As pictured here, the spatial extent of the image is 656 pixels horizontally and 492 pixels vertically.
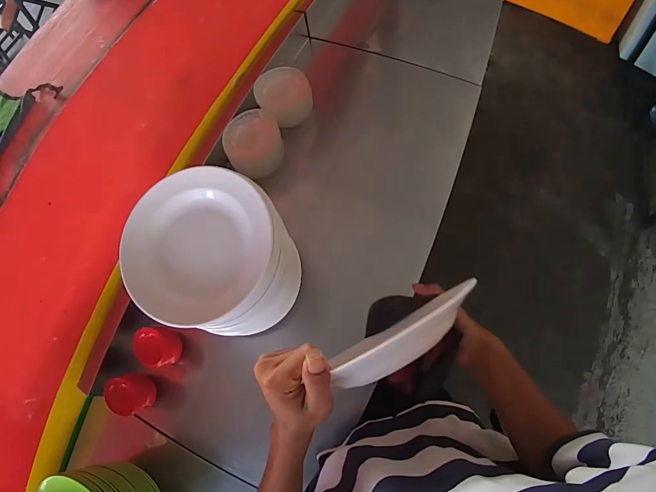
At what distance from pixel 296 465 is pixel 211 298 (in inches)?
8.99

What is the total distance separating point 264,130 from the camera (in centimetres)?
76.8

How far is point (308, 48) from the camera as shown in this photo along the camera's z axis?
3.167ft

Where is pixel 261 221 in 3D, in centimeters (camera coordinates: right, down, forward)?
(-8.4, -3.1, 50.0)

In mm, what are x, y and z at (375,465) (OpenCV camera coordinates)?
(51, 242, 389)

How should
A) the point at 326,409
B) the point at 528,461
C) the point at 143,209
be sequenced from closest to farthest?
the point at 326,409 → the point at 528,461 → the point at 143,209

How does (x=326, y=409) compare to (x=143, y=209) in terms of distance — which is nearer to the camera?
(x=326, y=409)

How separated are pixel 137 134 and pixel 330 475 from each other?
2.009ft

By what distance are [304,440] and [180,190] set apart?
35.7 cm

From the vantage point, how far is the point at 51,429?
59.1 cm

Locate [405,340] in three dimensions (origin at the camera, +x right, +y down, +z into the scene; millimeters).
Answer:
(65, 80, 328)

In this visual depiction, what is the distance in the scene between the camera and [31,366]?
523 millimetres

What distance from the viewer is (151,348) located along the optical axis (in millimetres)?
641

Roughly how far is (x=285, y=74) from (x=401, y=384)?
0.66m

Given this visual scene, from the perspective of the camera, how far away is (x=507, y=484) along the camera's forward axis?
0.26 metres

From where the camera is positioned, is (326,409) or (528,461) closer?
(326,409)

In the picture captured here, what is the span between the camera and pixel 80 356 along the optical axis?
2.073ft

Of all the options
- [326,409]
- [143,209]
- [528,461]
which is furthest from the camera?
[143,209]

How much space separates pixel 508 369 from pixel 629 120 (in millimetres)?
2137

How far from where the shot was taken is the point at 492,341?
444mm

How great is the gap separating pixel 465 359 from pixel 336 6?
101.9 cm

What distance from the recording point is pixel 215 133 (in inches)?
30.72
